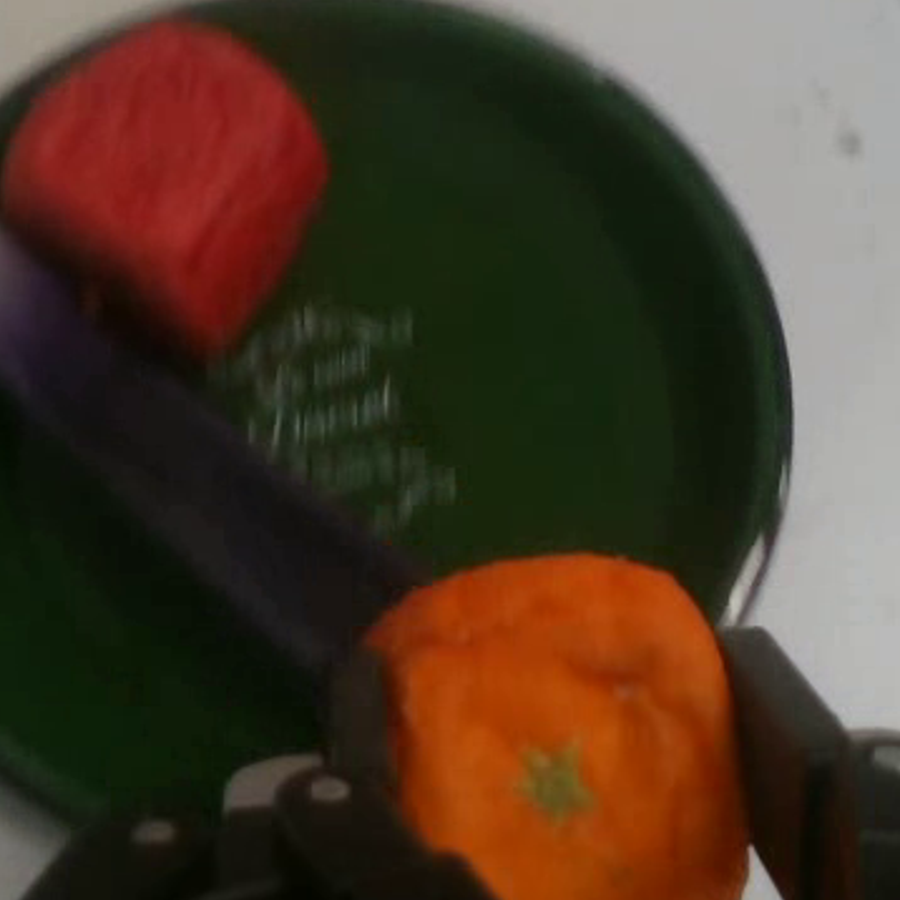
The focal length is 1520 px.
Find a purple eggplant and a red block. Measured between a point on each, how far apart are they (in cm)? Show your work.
Purple eggplant: pixel (297, 566), depth ≈ 33.2 cm
Red block: pixel (167, 164), depth ≈ 33.6 cm
Gap across the image ≈ 9.4 cm
Depth gap = 33.6 − 33.2 = 0.4 cm
Total distance = √(gap across the image² + depth gap²) = √(9.4² + 0.4²) = 9.4 cm
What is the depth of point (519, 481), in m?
0.372
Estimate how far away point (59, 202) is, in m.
0.336
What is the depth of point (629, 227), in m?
0.372
